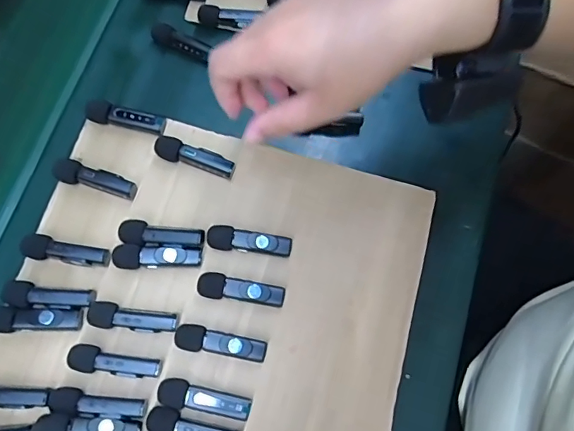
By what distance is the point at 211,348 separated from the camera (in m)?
0.340

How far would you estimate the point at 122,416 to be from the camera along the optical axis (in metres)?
0.323

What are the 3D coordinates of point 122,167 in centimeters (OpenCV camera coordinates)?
(-13.5, -3.9, 38.5)

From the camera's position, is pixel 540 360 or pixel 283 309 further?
pixel 540 360

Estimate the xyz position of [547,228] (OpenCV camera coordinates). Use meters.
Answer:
(0.451, 0.022, 0.852)

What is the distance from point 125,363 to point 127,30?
1.060 feet

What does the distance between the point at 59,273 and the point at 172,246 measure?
0.296 ft

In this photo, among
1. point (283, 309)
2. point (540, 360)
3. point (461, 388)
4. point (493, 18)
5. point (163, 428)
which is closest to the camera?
point (493, 18)

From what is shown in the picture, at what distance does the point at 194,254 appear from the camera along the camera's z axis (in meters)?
0.361

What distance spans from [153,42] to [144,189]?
0.569ft

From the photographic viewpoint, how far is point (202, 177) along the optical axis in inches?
15.20

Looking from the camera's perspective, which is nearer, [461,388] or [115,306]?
[115,306]

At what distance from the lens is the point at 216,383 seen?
342mm

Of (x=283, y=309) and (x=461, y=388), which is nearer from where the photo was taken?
(x=283, y=309)

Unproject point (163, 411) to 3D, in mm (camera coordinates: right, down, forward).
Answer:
(-86, 136, 328)

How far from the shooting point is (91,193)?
375 mm

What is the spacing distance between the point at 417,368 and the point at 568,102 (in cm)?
39.3

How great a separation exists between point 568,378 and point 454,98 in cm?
25.7

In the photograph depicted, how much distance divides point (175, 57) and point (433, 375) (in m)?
0.377

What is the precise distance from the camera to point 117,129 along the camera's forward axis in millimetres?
392

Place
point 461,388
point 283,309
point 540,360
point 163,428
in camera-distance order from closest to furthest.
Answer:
point 163,428, point 283,309, point 540,360, point 461,388

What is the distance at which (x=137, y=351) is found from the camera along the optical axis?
0.343 metres

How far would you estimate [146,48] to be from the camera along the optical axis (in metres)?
0.467
